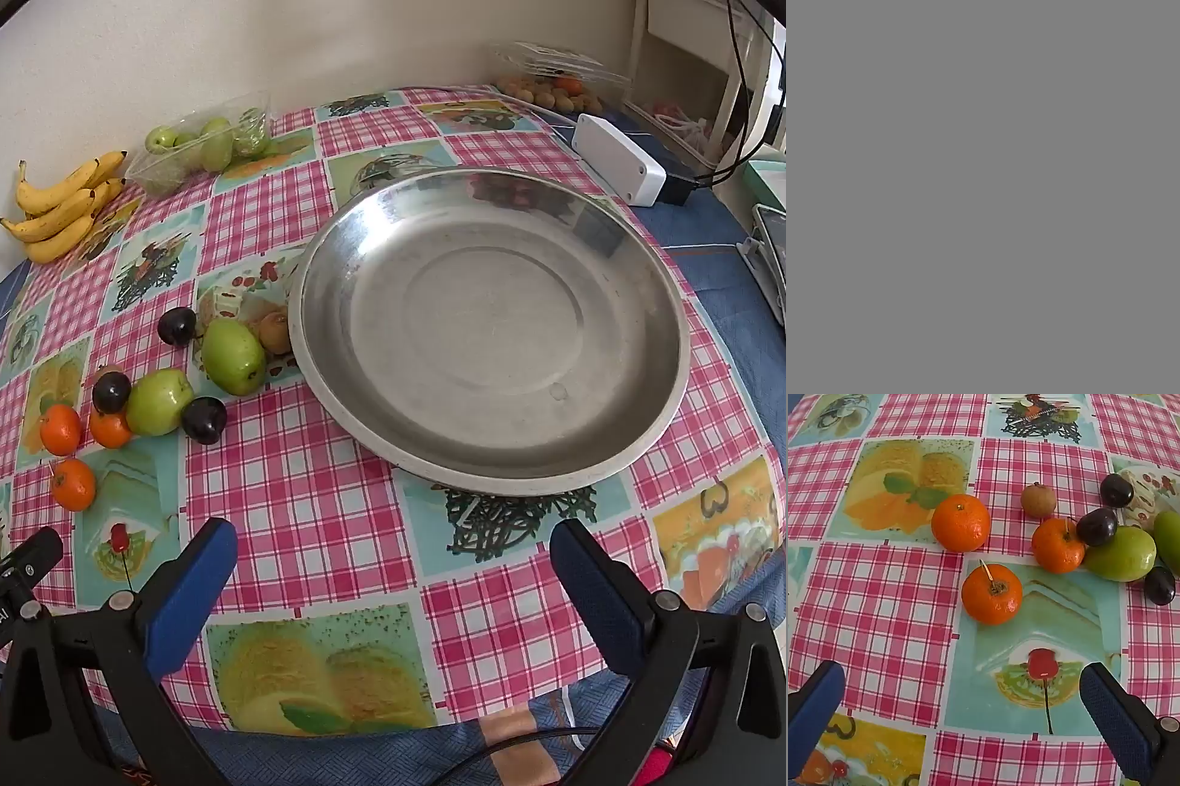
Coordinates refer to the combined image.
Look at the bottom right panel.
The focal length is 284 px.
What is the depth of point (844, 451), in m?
0.261
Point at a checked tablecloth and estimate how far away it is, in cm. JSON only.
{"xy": [882, 605], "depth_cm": 19.6}
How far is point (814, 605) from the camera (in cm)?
20.1
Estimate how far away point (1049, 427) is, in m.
0.250
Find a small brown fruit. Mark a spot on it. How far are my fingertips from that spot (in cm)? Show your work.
Where the fingertips would meet: pixel (959, 653), depth ≈ 13.1 cm
Small brown fruit: pixel (1038, 500), depth ≈ 19.4 cm
Ahead = object depth − fingertip depth = 19.4 − 13.1 = 6.3 cm
Right of the fingertips ≈ 5.7 cm
Down from the fingertips ≈ -9.2 cm
Straight-line distance = √(ahead² + right² + down²) = √(6.3² + 5.7² + (-9.2)²) = 12.5 cm
